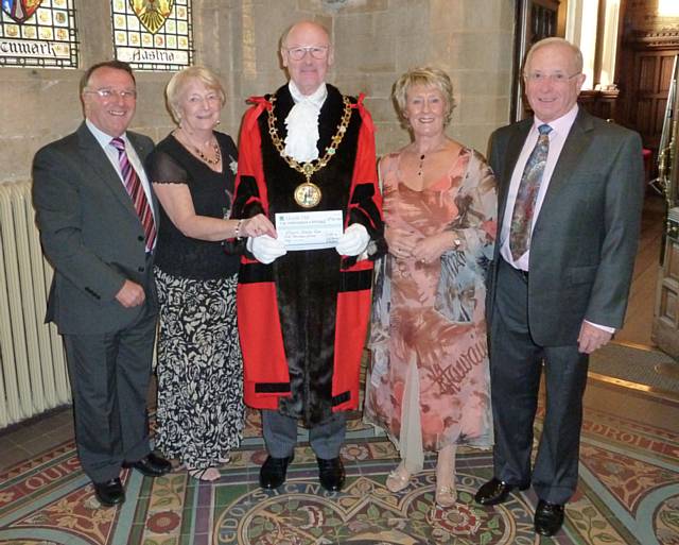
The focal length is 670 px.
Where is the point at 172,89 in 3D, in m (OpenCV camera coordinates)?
(-0.62, -0.67, 2.48)

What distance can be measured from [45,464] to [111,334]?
3.02ft

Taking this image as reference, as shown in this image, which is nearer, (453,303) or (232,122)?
(453,303)

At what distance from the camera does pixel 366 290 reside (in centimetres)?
258

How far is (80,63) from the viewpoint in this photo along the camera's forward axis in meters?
3.47

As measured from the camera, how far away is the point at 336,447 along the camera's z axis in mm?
2781

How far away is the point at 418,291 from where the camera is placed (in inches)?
97.7

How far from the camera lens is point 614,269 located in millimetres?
2135

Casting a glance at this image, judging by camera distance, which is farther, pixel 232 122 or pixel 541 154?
pixel 232 122

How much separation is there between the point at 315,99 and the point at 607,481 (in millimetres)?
1986

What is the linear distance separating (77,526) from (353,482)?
3.58ft

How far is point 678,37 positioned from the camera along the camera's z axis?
1003 cm

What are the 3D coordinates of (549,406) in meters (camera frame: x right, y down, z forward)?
(0.75, 0.48, 2.40)

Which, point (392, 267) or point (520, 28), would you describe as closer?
point (392, 267)

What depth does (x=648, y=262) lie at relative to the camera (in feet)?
21.2

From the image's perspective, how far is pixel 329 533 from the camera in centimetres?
248

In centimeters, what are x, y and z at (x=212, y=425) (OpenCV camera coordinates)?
(-52, 62, 274)

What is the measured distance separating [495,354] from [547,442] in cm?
36

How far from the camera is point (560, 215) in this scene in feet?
7.06

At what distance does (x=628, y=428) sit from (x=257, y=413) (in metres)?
1.86

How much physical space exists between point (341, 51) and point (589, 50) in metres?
6.48
